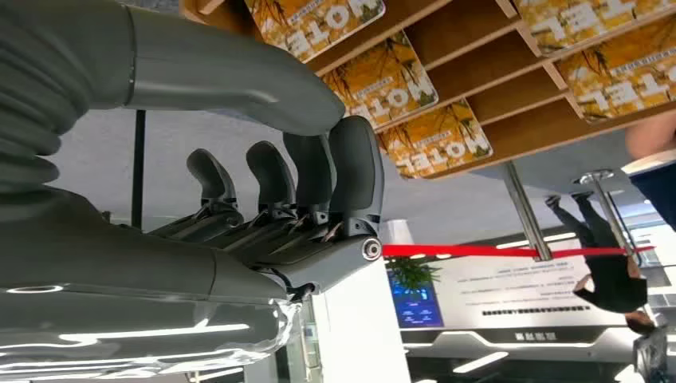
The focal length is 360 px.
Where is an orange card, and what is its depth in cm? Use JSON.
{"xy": [434, 140], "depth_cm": 22.7}
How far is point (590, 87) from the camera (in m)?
0.19
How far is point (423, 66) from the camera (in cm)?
18.4
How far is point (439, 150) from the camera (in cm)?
22.6
